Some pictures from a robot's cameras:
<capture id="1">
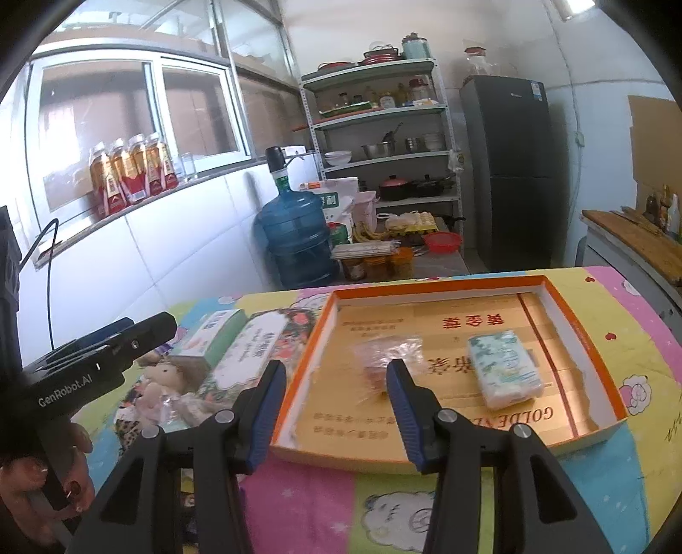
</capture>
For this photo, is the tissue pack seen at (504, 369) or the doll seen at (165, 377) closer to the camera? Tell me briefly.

The tissue pack.

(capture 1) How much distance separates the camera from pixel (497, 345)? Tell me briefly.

21.0cm, roughly.

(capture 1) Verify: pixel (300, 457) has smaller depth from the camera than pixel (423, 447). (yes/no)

no

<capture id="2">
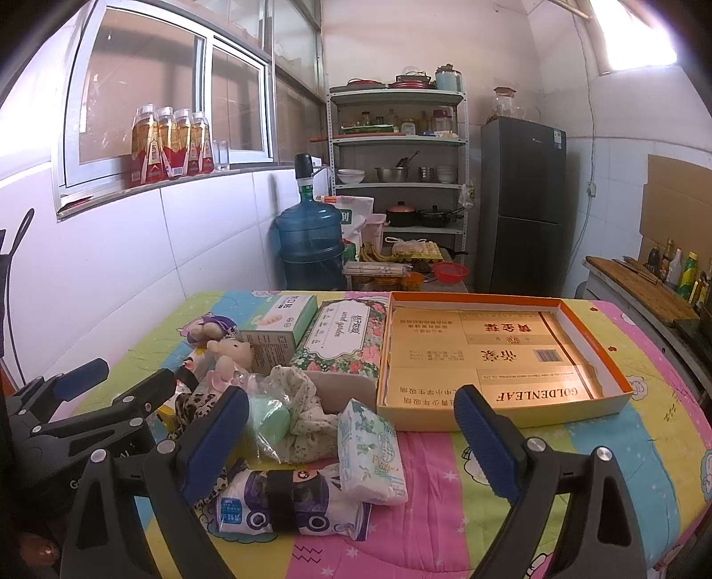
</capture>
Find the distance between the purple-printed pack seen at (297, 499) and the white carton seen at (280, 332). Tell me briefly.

Somewhere around 16.7cm.

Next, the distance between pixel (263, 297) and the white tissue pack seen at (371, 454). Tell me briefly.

Close to 40.3cm.

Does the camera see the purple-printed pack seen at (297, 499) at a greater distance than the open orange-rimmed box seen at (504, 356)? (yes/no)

no

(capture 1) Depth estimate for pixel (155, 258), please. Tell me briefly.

Somewhere near 53.7cm.

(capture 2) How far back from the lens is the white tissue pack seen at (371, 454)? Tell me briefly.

Its depth is about 16.7cm.

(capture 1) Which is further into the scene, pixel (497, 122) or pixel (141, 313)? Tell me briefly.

Pixel (497, 122), by depth.

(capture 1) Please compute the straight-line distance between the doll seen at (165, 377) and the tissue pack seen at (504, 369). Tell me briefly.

Roughly 34.2cm in a straight line.

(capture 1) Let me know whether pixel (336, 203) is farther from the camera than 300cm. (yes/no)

no

